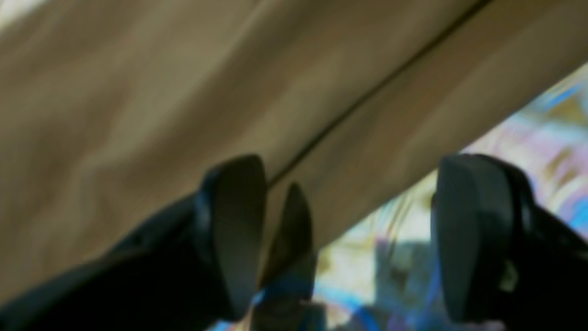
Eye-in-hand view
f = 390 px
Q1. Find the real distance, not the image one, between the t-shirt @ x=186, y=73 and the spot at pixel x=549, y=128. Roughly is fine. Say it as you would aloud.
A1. six inches

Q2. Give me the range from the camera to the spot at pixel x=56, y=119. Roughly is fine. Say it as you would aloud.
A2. seven inches

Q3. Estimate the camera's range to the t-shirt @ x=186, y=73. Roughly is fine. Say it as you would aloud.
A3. seven inches

